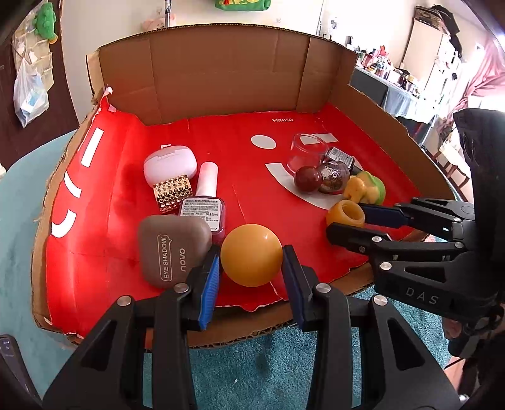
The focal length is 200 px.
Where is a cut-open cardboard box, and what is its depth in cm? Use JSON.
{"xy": [165, 76], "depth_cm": 19.0}
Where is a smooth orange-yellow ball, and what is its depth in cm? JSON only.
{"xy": [251, 249], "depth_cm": 10.6}
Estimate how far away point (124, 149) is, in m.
0.173
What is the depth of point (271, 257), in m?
0.108
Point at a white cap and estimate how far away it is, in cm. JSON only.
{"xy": [207, 178], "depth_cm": 16.0}
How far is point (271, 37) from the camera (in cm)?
18.6
